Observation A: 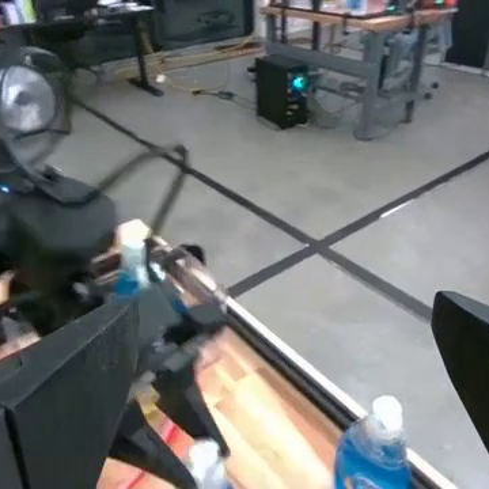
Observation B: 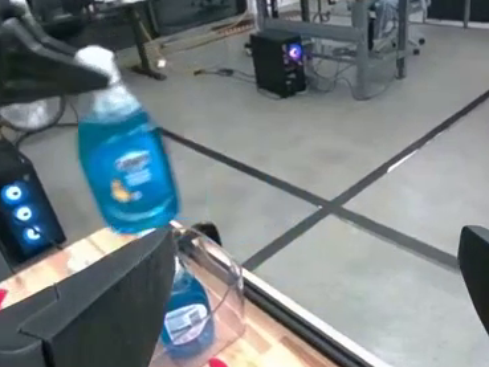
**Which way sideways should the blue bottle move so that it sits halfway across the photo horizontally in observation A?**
left

